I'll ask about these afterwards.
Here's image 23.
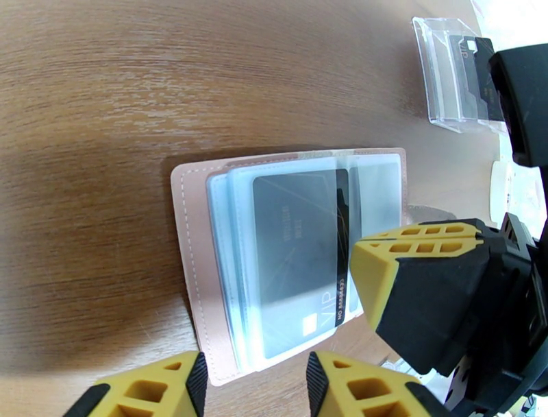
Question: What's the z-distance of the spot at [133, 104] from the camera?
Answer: About 9.1 cm.

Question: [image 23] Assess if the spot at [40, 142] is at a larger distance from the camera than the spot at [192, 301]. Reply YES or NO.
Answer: NO.

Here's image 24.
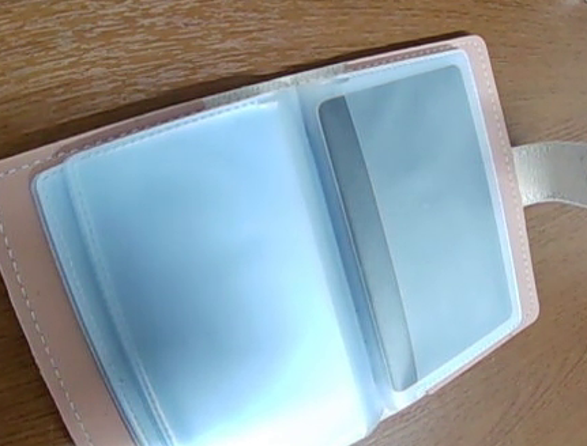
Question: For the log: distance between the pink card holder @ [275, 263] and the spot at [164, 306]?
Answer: About 2.9 cm.

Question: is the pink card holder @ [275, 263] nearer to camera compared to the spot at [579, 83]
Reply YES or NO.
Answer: YES.

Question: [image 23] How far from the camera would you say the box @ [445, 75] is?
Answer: About 21.4 cm.

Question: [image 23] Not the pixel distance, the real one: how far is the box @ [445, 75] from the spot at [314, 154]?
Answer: About 21.2 cm.

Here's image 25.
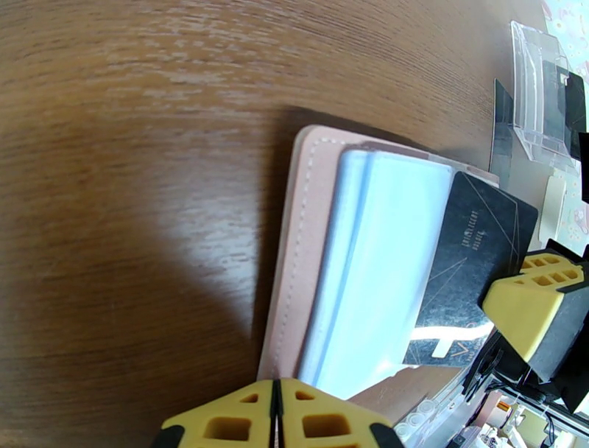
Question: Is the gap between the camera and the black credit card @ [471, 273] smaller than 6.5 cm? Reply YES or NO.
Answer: NO.

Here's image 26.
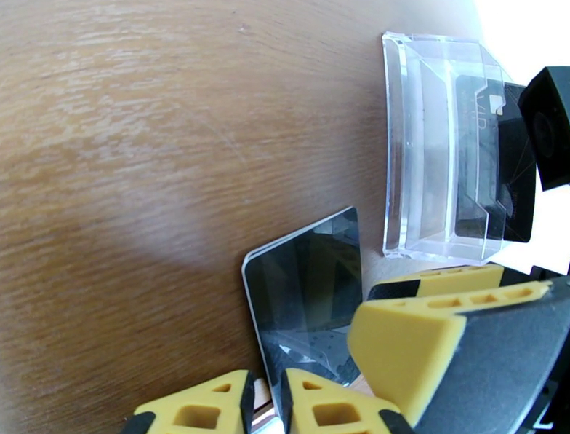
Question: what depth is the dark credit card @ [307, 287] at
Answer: About 9.6 cm.

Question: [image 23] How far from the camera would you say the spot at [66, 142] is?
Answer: About 8.0 cm.

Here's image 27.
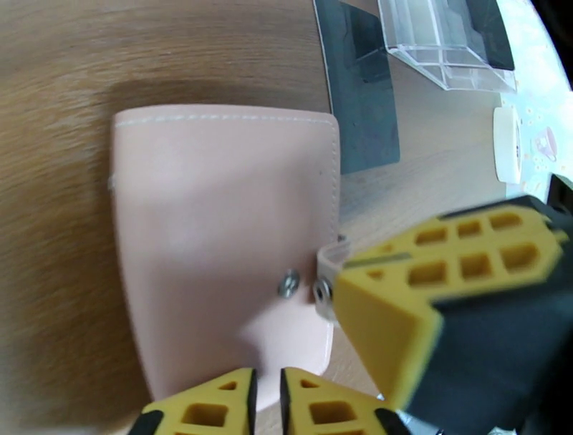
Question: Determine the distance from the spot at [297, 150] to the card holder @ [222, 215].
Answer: About 2.7 cm.

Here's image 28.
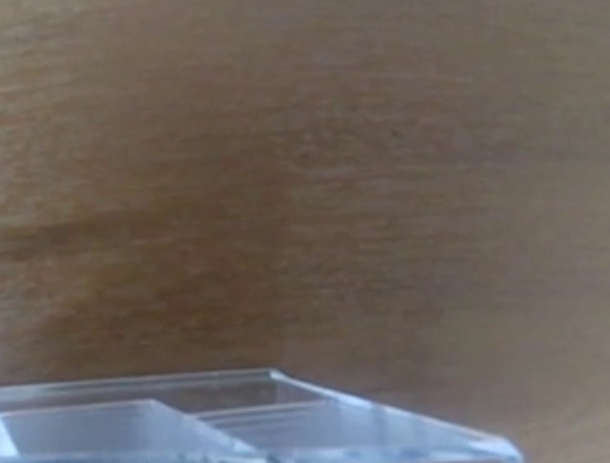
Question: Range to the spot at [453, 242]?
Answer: About 15.3 cm.

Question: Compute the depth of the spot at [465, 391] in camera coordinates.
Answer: About 15.2 cm.

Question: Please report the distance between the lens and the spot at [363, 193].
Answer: About 15.0 cm.

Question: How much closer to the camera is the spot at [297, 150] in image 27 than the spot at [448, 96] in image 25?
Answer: 2.8 cm.

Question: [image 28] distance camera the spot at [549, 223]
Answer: About 15.7 cm.

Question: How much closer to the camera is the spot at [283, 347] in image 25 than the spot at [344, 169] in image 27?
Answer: 4.1 cm.

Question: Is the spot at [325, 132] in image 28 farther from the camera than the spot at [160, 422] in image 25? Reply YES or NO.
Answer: YES.

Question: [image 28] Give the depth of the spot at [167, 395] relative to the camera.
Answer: About 14.2 cm.

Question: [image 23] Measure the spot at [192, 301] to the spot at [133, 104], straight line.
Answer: About 7.9 cm.

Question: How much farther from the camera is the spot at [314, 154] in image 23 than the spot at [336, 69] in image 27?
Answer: 2.2 cm.

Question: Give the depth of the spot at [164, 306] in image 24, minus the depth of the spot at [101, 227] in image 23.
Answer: 3.3 cm.

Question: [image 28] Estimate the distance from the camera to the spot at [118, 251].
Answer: About 14.2 cm.

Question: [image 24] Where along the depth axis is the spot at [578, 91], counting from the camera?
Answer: About 20.7 cm.

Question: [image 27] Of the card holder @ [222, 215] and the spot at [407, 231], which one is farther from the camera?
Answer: The spot at [407, 231].

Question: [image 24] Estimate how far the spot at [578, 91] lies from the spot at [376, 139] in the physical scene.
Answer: About 11.5 cm.

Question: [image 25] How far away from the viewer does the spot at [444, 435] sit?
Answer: About 39.0 cm.

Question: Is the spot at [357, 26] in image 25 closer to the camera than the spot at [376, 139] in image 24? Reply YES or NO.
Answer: YES.

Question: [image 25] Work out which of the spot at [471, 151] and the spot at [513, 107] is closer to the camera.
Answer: The spot at [471, 151].

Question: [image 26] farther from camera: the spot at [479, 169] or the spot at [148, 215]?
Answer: The spot at [479, 169].

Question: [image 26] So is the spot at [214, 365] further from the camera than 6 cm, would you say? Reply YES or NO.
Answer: YES.

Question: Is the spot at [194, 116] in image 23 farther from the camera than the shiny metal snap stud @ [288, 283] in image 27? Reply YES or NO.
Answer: YES.

